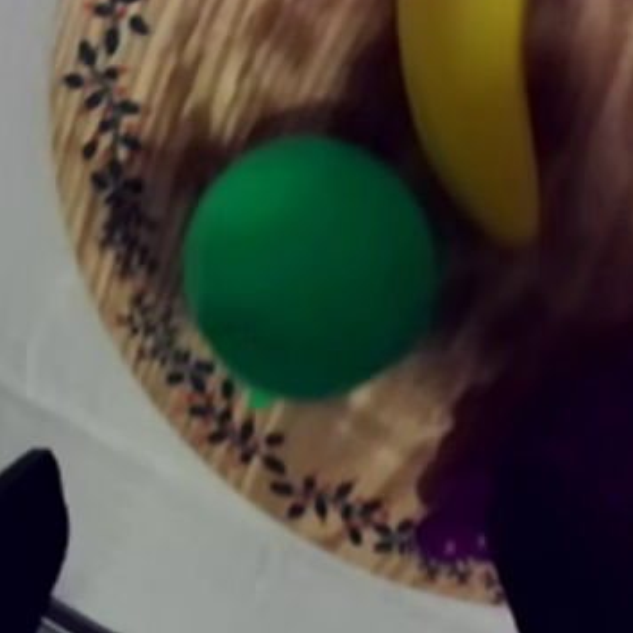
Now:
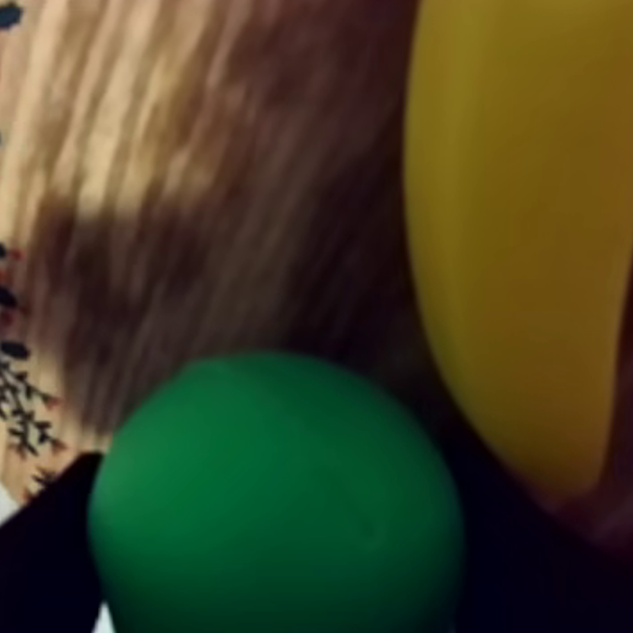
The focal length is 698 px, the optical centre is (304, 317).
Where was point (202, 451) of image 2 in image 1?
[281, 160]
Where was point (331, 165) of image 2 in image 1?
[358, 45]
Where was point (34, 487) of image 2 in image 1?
[126, 309]
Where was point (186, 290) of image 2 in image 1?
[263, 130]
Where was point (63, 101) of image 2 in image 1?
[194, 9]
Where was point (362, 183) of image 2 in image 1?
[376, 55]
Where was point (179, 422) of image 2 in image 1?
[267, 152]
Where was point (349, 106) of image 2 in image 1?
[369, 10]
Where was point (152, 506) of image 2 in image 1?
[249, 189]
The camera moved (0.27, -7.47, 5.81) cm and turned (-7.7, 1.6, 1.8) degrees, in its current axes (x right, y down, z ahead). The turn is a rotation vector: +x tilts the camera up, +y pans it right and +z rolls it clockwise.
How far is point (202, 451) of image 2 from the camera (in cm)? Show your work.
Match in image 1: (281, 160)
Lens distortion: small
Without the rotation = (281, 160) rotated by (7.7, -1.6, -1.8) degrees = (253, 59)
Disparity in y = 59 - 451 = -392 px
Pixels from centre = 59 - 317 = -258 px
Depth = (focal length × move down - pixels from centre × move ahead) / disparity = (698 × (-7.47) - (-258) × 5.81) / (-392) = (-5214.06 - (-1498.98)) / (-392) = -3715.08 / (-392) = 9.5 cm
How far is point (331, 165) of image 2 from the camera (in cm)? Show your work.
Match in image 1: (358, 45)
Lens distortion: too large to triangulate
Depth by eye ≈ 11.3 cm
